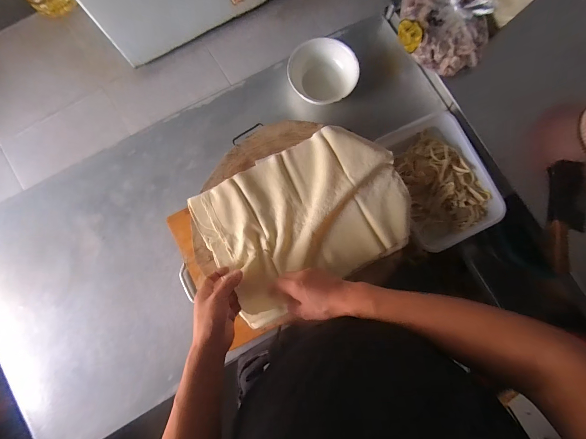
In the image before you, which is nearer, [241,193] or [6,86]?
[241,193]

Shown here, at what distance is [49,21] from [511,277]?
85.10 inches

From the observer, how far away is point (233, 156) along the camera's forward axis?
57.4 centimetres

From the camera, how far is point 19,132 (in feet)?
4.28

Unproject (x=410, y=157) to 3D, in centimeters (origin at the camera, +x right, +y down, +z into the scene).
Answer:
(27.2, -14.3, 65.0)

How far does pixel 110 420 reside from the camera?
586 millimetres

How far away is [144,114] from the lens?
1.36 metres

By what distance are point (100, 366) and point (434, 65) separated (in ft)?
3.30

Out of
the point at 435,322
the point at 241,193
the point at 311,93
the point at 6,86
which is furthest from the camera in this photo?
the point at 6,86

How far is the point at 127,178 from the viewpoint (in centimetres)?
66.7

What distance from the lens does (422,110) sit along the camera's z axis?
0.72 meters

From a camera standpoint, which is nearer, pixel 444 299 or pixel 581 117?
pixel 444 299

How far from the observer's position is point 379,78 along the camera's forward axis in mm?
739

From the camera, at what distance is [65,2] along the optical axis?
1.33 m

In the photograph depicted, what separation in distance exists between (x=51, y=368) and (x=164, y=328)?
0.25m

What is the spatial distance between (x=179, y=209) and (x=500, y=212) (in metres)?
0.73

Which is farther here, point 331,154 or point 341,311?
point 331,154

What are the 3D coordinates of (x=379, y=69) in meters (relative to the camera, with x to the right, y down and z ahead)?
(0.224, -0.391, 0.732)

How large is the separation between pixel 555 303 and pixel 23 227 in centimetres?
128.3

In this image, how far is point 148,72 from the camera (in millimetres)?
1357

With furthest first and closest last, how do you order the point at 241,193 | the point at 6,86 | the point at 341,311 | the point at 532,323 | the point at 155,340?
the point at 6,86
the point at 155,340
the point at 241,193
the point at 341,311
the point at 532,323

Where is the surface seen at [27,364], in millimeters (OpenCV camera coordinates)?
(-571, 312, 604)

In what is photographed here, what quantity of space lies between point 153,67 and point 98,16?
0.30m
